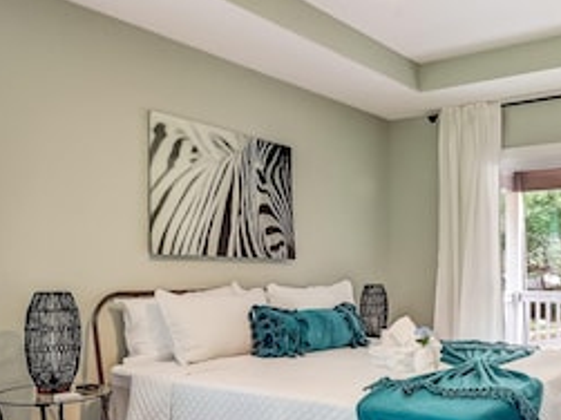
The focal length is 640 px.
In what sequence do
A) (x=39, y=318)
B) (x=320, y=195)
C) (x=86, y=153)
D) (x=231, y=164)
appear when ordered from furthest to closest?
(x=320, y=195)
(x=231, y=164)
(x=86, y=153)
(x=39, y=318)

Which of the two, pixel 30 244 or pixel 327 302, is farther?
pixel 327 302

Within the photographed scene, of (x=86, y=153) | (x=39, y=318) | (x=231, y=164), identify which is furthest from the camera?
(x=231, y=164)

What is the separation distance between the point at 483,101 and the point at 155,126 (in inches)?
104

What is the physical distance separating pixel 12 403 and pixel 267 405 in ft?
3.55

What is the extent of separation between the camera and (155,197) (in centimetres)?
383

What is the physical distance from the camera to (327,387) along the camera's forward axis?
8.72 feet

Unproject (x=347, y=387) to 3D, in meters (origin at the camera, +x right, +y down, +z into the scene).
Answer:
(0.29, 0.75, 2.64)

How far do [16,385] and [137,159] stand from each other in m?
1.36

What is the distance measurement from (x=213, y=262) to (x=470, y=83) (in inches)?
88.4

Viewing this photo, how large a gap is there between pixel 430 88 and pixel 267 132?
1302mm

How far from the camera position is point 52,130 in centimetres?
342

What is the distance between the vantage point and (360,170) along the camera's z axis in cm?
544

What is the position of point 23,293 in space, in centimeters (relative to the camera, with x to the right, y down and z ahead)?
(-121, 42, 322)

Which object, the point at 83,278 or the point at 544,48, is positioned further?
the point at 544,48

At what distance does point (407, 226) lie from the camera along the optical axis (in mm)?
5573

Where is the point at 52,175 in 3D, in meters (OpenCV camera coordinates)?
(-1.11, -0.15, 3.39)

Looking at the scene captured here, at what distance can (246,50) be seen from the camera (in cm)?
413

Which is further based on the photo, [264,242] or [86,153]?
[264,242]

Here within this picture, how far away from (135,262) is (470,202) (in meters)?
2.71

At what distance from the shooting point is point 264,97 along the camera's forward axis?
15.1 feet

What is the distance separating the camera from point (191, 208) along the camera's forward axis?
4.02 meters

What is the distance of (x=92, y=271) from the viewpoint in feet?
11.5
